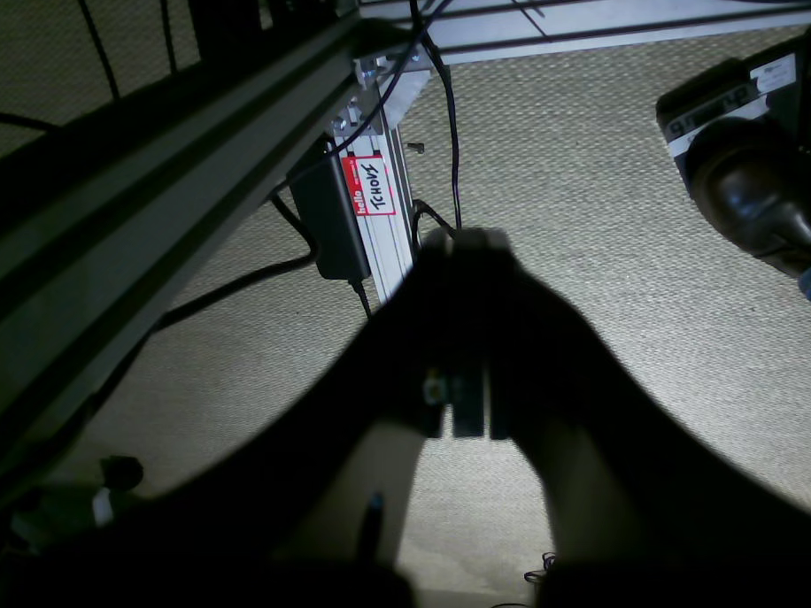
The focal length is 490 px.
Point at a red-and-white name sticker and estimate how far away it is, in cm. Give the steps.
Pixel: (365, 168)
Edge pixels: (363, 156), (375, 215)
Span in pixels = sqrt((375 - 363)^2 + (215 - 156)^2) = 60 px
Actual span ≈ 6.6 cm
Depth = focal length * actual span / span in pixels = 490 * 6.6 / 60 = 53.9 cm
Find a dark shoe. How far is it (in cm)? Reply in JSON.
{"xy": [762, 193], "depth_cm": 47.5}
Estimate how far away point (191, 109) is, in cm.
22.1
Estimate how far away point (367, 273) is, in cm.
60.4
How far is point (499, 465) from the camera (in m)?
0.969
